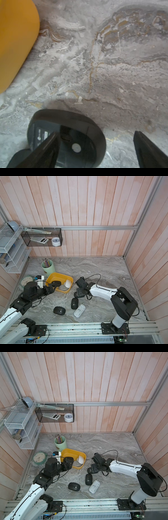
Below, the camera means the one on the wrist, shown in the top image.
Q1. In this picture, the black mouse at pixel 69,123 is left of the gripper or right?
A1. Confirmed: left.

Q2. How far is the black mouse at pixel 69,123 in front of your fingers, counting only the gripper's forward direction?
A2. 0.9 cm ahead.

